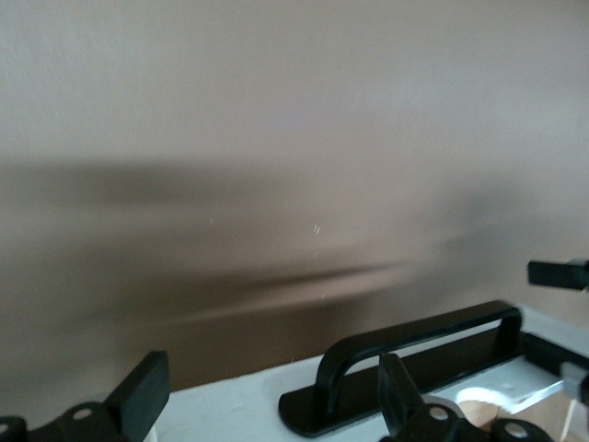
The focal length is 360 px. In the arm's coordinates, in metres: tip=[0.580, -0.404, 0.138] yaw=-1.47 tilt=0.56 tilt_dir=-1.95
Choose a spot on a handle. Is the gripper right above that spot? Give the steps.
Handle: pixel (414, 336)
Going straight down, the gripper lands at: (197, 254)
Error right in the image ≈ 0.106 m
Error up in the image ≈ -0.036 m
Image right, in the arm's axes = (cos(yaw), sin(yaw)) = (cos(-1.47), sin(-1.47)) = (0.101, -0.995)
Image up, in the arm's axes = (-sin(yaw), cos(yaw)) = (0.995, 0.101)
Move = error right × image right + error up × image up = 0.106 × (0.101, -0.995) + (-0.036) × (0.995, 0.101) = (-0.025, -0.109) m
New position = tip + move = (0.580, -0.404) + (-0.025, -0.109) = (0.555, -0.513) m
Distance to move = √((-0.025)² + (-0.109)²) = 0.112 m
Lined up (within 0.02 m)? 0.112 ≥ 0.02, so no
